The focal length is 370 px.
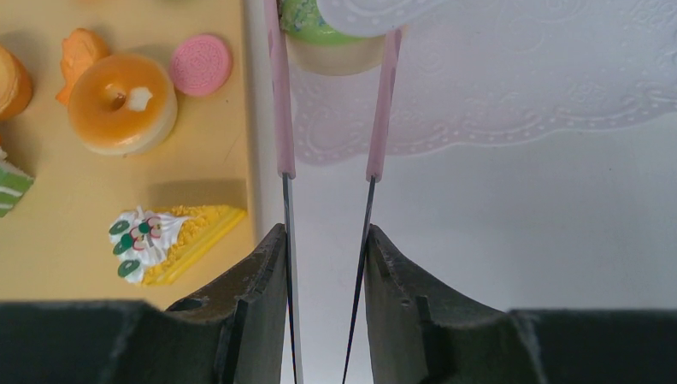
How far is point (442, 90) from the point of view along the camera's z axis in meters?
0.231

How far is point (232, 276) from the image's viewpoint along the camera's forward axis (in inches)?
3.59

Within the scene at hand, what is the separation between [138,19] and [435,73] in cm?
21.9

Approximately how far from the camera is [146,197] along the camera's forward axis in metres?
0.249

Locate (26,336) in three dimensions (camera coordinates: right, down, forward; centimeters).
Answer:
(-2.7, 1.3, 3.1)

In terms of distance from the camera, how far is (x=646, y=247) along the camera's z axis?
207 mm

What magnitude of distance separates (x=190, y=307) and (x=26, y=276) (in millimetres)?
268

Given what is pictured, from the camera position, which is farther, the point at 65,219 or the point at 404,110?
the point at 65,219

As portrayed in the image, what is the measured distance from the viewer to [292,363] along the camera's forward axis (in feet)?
0.732

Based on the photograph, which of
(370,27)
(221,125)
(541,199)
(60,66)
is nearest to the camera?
(370,27)

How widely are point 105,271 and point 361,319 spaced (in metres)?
0.175

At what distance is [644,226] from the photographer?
20.8 cm

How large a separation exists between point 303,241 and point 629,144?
0.661 ft

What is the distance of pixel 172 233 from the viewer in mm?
206

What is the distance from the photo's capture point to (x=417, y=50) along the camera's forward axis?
236 mm

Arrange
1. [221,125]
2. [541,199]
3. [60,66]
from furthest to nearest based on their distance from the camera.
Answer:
[60,66] > [221,125] > [541,199]

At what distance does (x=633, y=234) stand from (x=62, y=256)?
362 millimetres

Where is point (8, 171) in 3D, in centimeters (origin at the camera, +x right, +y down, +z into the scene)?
(-22.3, -1.4, 24.2)

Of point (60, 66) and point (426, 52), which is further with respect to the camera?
point (60, 66)

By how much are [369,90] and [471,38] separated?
72mm

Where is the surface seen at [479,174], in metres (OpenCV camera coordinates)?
(0.085, -0.010, 0.224)

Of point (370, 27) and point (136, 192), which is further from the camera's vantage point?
point (136, 192)

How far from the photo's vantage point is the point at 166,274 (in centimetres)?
21.9
